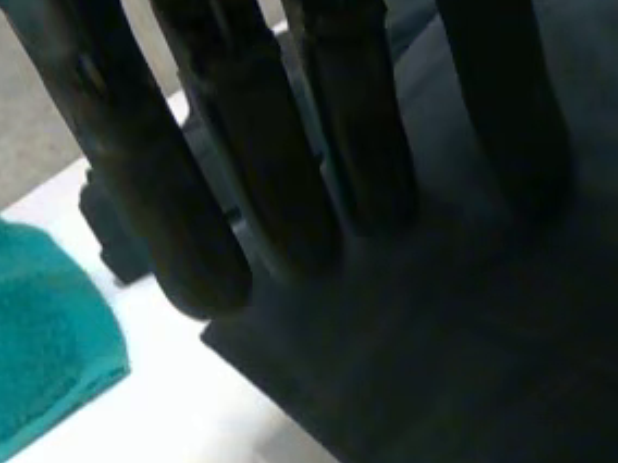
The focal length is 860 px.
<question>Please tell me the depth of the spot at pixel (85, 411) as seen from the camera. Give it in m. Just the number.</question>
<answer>0.266</answer>
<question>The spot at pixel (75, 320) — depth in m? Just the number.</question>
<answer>0.316</answer>
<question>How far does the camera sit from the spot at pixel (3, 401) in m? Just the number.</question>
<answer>0.282</answer>
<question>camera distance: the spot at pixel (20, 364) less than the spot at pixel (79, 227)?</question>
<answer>Yes.</answer>
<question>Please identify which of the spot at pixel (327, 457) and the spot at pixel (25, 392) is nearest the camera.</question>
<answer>spot at pixel (327, 457)</answer>
